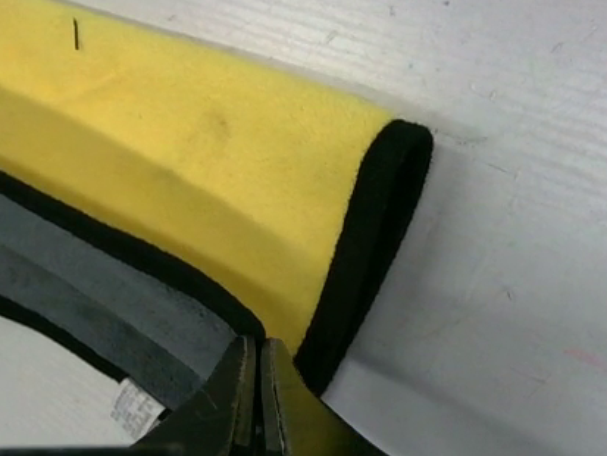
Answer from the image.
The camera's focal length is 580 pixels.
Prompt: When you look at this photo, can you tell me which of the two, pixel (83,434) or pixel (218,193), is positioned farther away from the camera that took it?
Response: Pixel (83,434)

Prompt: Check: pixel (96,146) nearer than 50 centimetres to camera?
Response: Yes

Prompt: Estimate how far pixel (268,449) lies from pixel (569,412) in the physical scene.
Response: 12.0 centimetres

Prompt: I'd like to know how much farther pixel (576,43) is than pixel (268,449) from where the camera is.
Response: 8.9 centimetres

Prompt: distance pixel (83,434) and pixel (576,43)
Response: 23.2 centimetres

